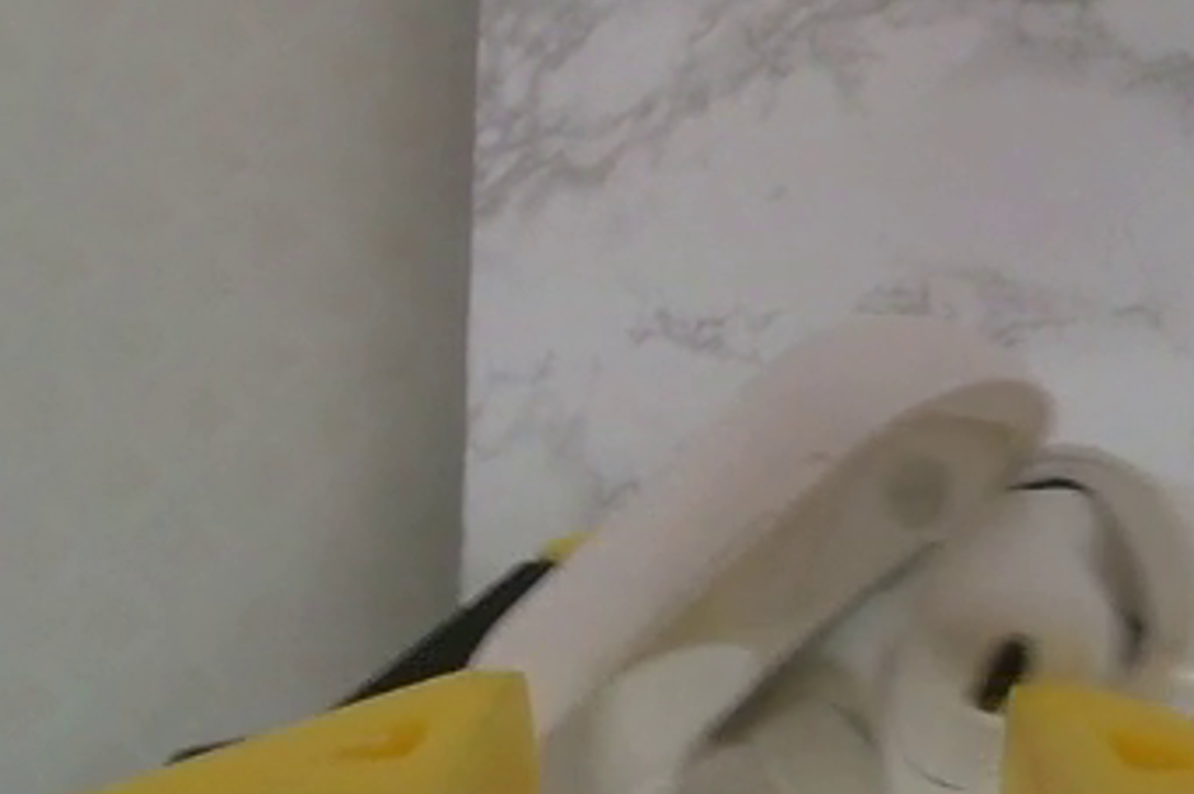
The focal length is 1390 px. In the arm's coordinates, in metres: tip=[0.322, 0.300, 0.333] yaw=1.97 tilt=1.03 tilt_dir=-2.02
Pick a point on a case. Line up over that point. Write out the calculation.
Case: pixel (800, 522)
Spot straight below the gripper: (921, 721)
Gap right in the picture ~ 0.000 m
Gap up in the picture ~ 0.014 m
Picture right, in the arm's axes = (cos(yaw), sin(yaw)) = (cos(1.97), sin(1.97)) = (-0.389, 0.921)
Picture up, in the arm's axes = (-sin(yaw), cos(yaw)) = (-0.921, -0.389)
Move = gap right * picture right + gap up * picture up = 0.000 * (-0.389, 0.921) + 0.014 * (-0.921, -0.389) = (-0.013, -0.005) m
Target = tip + move = (0.322, 0.300) + (-0.013, -0.005) = (0.309, 0.295) m
Length of the move = sqrt((-0.013)**2 + (-0.005)**2) = 0.014 m
Lined up before moving (within 0.02 m)? 0.014 < 0.02, so yes
